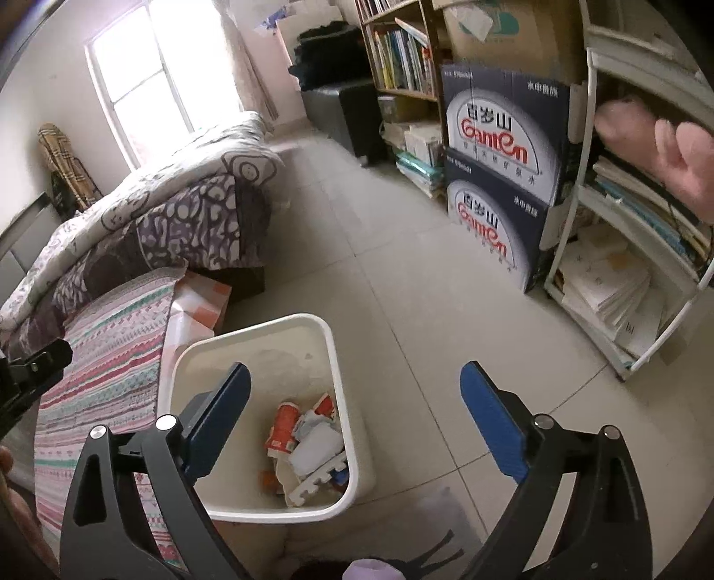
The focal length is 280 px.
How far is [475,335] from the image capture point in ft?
1.749

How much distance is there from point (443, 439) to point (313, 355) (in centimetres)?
27.7

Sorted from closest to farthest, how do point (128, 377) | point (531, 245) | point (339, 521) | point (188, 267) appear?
point (128, 377), point (339, 521), point (531, 245), point (188, 267)

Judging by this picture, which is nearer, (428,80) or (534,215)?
(534,215)

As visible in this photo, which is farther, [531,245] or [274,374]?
[531,245]

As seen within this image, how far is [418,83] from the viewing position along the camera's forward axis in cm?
69.1

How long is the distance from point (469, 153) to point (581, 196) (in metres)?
0.310

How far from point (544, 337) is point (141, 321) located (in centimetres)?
79.5

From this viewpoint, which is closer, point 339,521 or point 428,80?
point 339,521

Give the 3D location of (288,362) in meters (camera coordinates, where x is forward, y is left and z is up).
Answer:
(0.364, 0.095, -0.097)

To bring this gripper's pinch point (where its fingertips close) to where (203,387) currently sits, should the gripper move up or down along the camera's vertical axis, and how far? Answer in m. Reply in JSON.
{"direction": "down", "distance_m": 0.097}

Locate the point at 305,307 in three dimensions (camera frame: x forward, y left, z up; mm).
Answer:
(686, 128, -38)

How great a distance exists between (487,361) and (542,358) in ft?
0.410

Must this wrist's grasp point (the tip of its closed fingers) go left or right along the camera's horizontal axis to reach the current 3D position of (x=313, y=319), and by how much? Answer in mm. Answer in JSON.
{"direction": "left", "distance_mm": 49}

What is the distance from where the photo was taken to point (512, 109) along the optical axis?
36.2 centimetres

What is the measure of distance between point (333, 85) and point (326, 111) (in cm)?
15.2

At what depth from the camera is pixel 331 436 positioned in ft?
1.210

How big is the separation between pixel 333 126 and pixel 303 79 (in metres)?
0.462

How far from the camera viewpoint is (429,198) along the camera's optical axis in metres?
0.905

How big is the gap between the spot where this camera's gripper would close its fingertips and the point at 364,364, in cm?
43.4

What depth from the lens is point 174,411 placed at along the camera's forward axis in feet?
0.851

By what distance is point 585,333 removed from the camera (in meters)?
0.452

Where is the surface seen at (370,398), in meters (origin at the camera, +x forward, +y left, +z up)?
(0.497, -0.026, -0.203)

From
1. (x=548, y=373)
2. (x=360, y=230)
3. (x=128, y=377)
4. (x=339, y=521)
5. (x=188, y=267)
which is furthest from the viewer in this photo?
(x=360, y=230)

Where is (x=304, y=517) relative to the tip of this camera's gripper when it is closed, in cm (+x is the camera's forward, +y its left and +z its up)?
(3.7, 4.4, -14.9)

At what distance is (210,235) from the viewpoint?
515mm

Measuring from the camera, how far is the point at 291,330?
1.051ft
